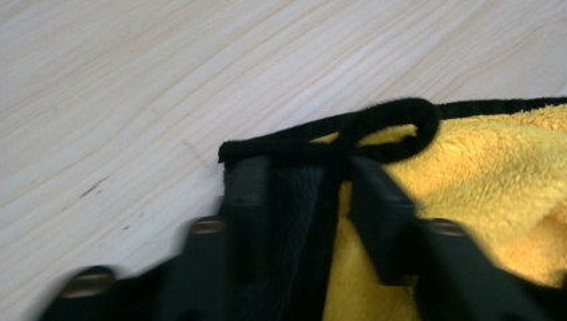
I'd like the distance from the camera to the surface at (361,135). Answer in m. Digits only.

0.100

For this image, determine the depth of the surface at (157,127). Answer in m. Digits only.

0.143

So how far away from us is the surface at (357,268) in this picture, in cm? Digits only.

8.4

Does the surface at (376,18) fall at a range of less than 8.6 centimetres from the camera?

No.

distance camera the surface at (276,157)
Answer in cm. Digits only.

9.8

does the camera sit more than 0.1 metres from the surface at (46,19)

Yes.

